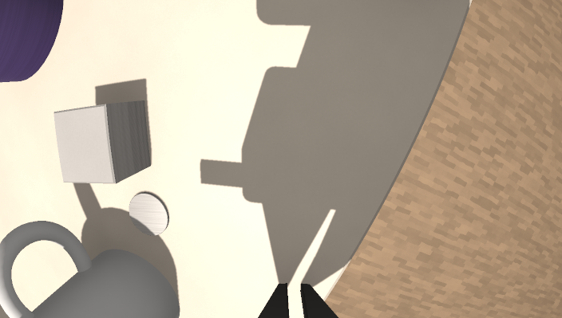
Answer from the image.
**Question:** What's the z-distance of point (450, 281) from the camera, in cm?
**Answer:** Around 84.9 centimetres.

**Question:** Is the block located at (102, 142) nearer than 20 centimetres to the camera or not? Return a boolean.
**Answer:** True

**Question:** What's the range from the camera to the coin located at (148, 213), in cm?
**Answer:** Around 14.4 centimetres.

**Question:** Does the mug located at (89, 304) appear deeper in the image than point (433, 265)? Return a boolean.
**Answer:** False

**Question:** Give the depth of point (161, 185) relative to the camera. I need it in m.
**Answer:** Around 0.142 metres.

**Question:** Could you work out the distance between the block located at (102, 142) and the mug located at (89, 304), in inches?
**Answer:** Around 2.9 inches.

